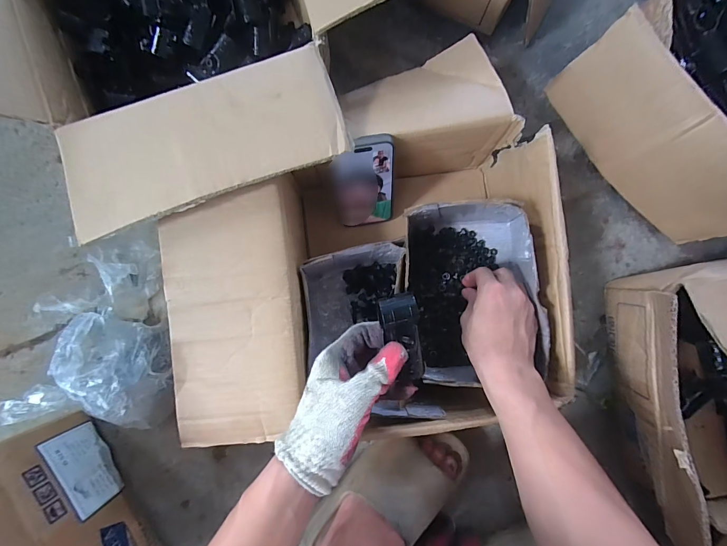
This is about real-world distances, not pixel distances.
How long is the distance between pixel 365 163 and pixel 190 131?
0.188 m

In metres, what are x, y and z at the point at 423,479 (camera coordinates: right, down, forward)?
(0.074, 0.254, 0.432)

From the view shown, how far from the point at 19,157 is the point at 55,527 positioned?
1.620 ft

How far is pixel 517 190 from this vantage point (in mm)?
450

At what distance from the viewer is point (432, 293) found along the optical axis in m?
0.460

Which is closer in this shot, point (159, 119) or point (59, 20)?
point (159, 119)

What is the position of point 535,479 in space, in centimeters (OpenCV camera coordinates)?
(14.5, 17.3, 29.5)

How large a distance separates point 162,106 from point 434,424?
1.467 ft

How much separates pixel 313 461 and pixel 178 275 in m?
0.238

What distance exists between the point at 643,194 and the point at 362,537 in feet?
1.909

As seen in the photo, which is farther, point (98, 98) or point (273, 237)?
point (98, 98)

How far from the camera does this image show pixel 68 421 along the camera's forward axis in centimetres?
45.6

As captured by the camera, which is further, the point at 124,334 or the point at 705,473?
the point at 705,473

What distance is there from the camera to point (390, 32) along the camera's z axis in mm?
535

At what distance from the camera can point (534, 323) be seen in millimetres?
385

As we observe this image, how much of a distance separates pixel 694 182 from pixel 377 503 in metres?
0.563

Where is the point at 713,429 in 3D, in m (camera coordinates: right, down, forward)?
(0.421, 0.188, 0.421)

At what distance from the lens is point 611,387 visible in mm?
500

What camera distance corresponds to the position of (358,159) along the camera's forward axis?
0.388m

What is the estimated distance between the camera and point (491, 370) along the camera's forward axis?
35.1cm

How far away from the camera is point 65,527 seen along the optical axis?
386mm
